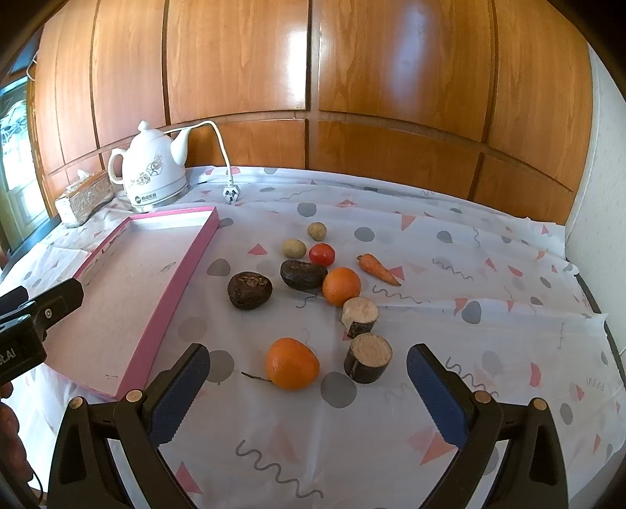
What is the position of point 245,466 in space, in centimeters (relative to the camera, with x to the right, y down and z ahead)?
(-4.2, 13.2, 12.1)

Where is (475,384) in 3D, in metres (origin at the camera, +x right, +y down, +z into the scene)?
(0.158, 0.105, 0.167)

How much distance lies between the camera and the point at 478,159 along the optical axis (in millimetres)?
386

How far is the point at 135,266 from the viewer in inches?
10.87

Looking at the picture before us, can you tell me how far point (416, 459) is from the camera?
122 millimetres

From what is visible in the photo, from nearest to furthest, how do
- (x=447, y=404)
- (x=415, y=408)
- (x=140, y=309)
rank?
1. (x=447, y=404)
2. (x=415, y=408)
3. (x=140, y=309)

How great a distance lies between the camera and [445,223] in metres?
0.345

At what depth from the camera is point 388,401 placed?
163 millimetres

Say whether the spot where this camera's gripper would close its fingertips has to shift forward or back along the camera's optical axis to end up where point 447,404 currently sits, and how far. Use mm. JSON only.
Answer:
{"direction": "back", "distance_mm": 65}

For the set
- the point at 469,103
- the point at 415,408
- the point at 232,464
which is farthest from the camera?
the point at 469,103

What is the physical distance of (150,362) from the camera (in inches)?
6.62

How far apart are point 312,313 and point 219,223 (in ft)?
0.722

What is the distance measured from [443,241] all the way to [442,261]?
0.052m

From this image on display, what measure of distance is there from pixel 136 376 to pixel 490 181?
26.76 inches

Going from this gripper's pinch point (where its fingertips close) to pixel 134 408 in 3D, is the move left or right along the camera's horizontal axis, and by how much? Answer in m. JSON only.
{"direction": "left", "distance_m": 0.056}

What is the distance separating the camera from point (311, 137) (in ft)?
1.499

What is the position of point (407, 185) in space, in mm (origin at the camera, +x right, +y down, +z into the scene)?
(220, -192, 471)

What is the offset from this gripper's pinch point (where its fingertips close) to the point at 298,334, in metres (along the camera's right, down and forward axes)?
(-0.009, 0.020, 0.085)

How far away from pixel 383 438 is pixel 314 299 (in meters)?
0.152

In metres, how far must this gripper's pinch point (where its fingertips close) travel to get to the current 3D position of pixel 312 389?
0.070

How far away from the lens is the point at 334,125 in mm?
429

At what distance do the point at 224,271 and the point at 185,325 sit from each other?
8.1 cm

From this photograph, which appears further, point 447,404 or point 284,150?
point 284,150

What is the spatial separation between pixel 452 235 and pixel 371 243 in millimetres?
152

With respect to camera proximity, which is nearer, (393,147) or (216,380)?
(216,380)

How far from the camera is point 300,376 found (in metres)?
0.157
